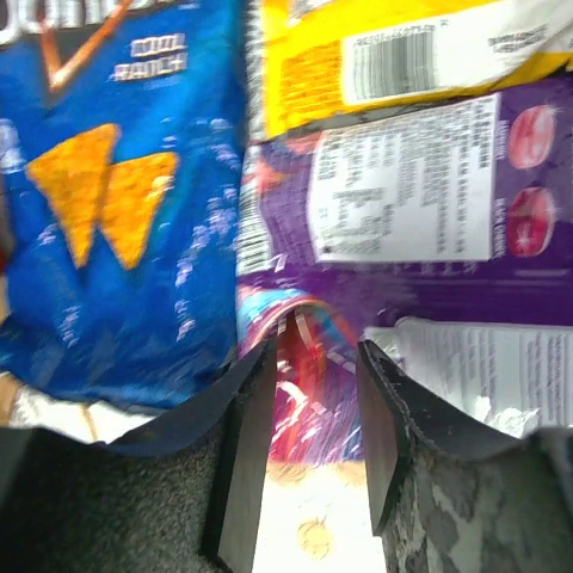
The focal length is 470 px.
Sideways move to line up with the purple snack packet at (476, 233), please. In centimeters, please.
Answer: 4.5 centimeters right
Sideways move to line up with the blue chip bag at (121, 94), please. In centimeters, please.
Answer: 9.0 centimeters left
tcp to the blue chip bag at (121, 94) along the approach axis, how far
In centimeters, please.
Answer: Roughly 12.2 centimeters
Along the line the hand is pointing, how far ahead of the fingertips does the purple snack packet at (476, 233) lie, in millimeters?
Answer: Roughly 15 millimeters
